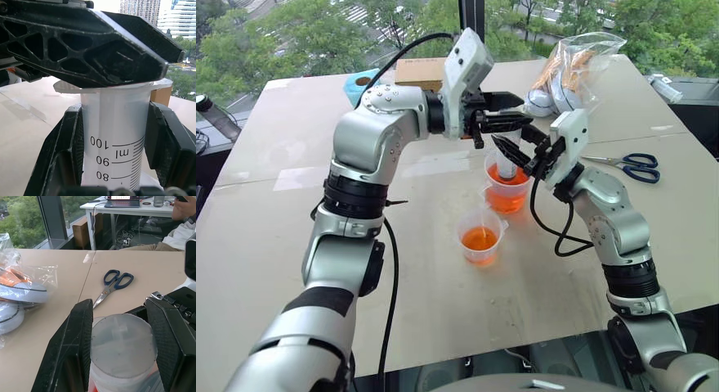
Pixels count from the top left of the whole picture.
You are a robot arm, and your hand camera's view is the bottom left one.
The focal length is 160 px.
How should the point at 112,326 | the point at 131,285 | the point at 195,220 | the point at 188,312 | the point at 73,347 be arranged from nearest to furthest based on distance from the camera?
1. the point at 73,347
2. the point at 112,326
3. the point at 188,312
4. the point at 131,285
5. the point at 195,220

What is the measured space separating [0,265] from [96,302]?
0.223 meters

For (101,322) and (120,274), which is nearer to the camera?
(101,322)

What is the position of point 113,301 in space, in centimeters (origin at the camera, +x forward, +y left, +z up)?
(39.8, -3.7, -2.0)

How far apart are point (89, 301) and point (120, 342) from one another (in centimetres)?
3.1

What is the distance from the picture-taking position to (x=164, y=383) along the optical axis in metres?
0.076

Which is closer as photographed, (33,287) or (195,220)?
(33,287)

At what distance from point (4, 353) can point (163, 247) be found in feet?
2.971

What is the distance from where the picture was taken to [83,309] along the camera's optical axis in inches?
3.44

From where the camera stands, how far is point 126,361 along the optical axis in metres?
0.087

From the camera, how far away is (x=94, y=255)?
0.592 meters

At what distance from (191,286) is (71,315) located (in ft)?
0.414

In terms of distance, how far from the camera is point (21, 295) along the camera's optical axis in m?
0.333

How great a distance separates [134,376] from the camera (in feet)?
0.269

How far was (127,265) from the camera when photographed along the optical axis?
20.40 inches

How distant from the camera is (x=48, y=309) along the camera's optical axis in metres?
0.393

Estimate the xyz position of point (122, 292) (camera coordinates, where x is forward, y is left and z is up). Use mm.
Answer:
(419, -66, 3)
